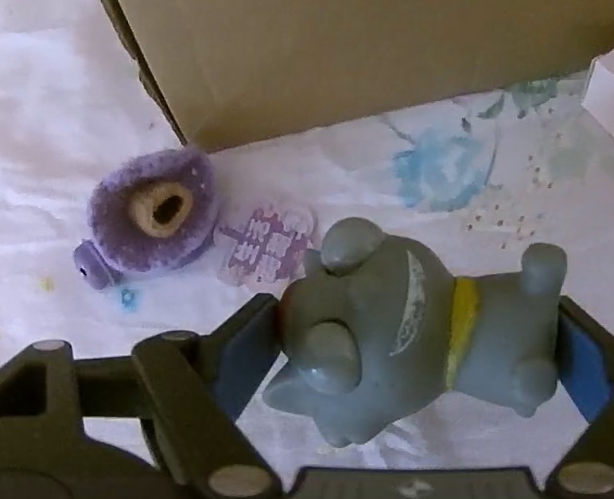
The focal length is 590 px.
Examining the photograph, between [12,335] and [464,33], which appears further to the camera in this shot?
[12,335]

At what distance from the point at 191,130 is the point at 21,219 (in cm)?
8.9

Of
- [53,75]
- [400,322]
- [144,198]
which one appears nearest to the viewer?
[400,322]

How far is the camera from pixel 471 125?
22.8 centimetres

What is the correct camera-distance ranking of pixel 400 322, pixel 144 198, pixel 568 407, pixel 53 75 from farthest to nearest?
pixel 53 75
pixel 144 198
pixel 568 407
pixel 400 322

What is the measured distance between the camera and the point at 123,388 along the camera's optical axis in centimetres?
9.3

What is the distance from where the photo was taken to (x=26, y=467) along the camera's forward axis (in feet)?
0.21

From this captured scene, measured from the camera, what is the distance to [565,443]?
0.17 m

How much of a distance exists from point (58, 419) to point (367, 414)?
0.07m

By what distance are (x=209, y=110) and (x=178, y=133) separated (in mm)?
18

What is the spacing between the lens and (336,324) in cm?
12.8

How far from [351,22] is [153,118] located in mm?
110

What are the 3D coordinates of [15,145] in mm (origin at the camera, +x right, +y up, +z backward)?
(-142, 44, -259)

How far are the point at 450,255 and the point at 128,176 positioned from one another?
0.381 ft

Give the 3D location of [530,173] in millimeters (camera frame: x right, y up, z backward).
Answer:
(86, 28, -215)

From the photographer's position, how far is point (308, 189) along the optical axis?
0.743 feet

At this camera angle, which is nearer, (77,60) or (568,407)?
(568,407)

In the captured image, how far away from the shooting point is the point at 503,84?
229 mm

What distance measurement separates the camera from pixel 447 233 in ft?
0.69

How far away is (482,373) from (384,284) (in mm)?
29

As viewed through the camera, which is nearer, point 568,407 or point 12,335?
point 568,407

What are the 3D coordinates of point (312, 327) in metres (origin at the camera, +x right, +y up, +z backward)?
(0.001, -0.017, -0.128)

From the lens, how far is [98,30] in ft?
0.93
